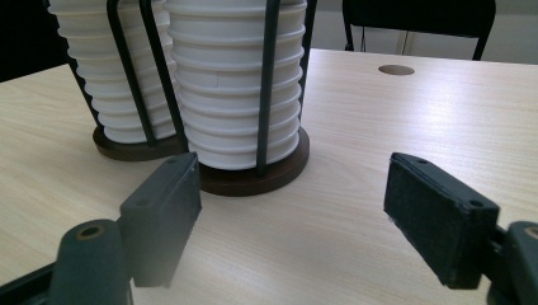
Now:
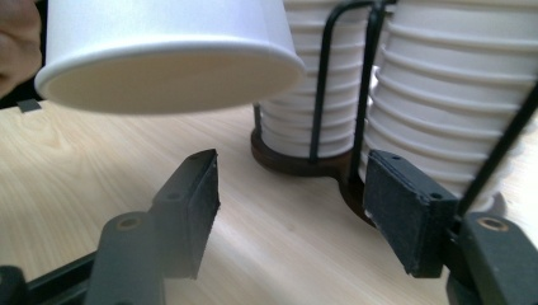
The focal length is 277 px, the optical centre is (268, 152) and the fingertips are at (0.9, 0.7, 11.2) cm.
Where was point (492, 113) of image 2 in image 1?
[248, 71]
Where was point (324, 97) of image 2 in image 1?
[138, 81]
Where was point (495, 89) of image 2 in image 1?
[242, 51]
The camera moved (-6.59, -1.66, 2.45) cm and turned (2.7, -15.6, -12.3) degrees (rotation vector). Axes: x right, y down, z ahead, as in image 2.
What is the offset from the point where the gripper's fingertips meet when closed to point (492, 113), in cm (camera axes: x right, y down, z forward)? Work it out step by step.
Match in image 1: (248, 71)
Lens distortion: small
With the camera's turn undone = (248, 71) rotated by (-2.7, 15.6, 12.3) degrees = (340, 89)
Parallax in x = 340 - 492 = -152 px
Pixels from centre = 340 - 268 = 72 px
Depth = (focal length * move right - pixels from centre * move ahead) / parallax = (277 * (-6.59) - 72 * 2.45) / (-152) = (-1825.43 - 176.4) / (-152) = -2001.83 / (-152) = 13.2 cm
Right of the camera = (x - centre x) * depth / focal length = (492 - 268) * 13.2 / 277 = 10.7 cm
Down from the camera = (y - centre y) * depth / focal length = (113 - 152) * 13.2 / 277 = -1.9 cm
Offset = (right, down, depth) - fingertips = (10.7, -1.9, 13.2) - (0.9, 0.7, 11.2) = (9.8, -2.6, 2.0) cm
Between the fingers? no
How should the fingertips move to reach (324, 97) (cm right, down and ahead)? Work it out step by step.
Match in image 1: (138, 81)
Lens distortion: small
With the camera's turn undone = (138, 81) rotated by (-2.7, 15.6, 12.3) degrees = (237, 83)
Parallax in x = 237 - 324 = -87 px
Pixels from centre = 237 - 268 = -31 px
Depth = (focal length * move right - pixels from centre * move ahead) / parallax = (277 * (-6.59) - (-31) * 2.45) / (-87) = (-1825.43 - (-75.95)) / (-87) = -1749.48 / (-87) = 20.1 cm
Right of the camera = (x - centre x) * depth / focal length = (324 - 268) * 20.1 / 277 = 4.1 cm
Down from the camera = (y - centre y) * depth / focal length = (97 - 152) * 20.1 / 277 = -4.0 cm
Offset = (right, down, depth) - fingertips = (4.1, -4.0, 20.1) - (0.9, 0.7, 11.2) = (3.2, -4.7, 8.9) cm
Between the fingers? no
